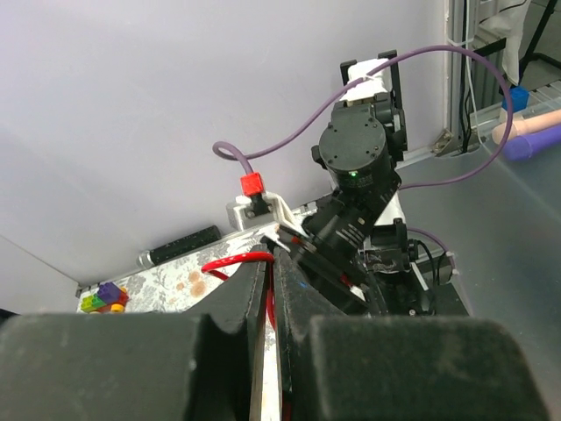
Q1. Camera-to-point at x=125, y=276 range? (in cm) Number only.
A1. 89.7

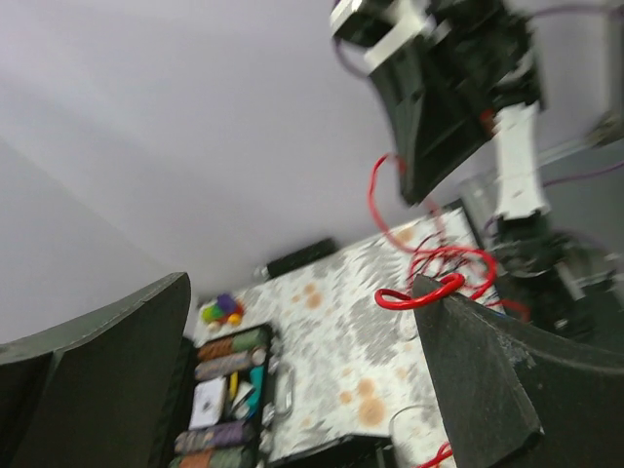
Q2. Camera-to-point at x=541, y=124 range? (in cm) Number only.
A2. 72.3

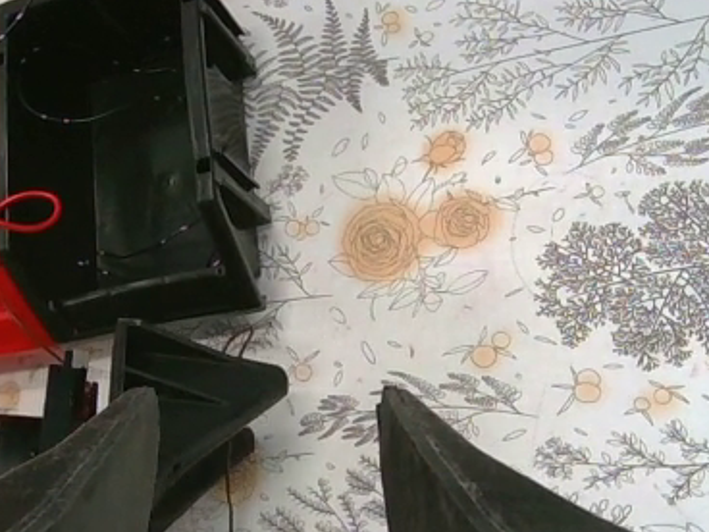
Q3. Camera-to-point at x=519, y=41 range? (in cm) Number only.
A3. 39.6

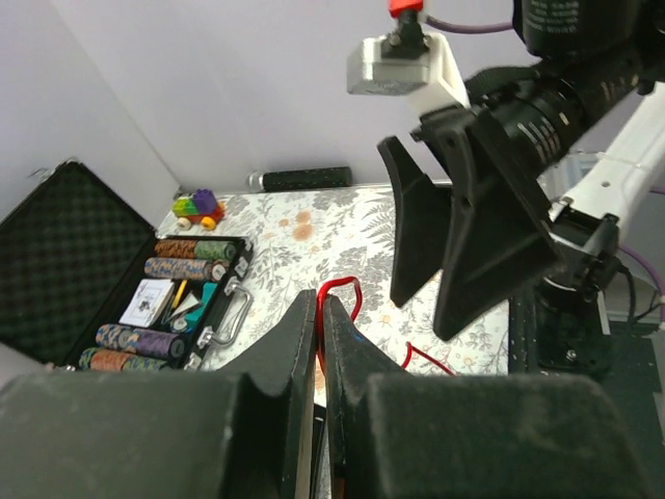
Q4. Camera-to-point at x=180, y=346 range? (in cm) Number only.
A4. 61.4

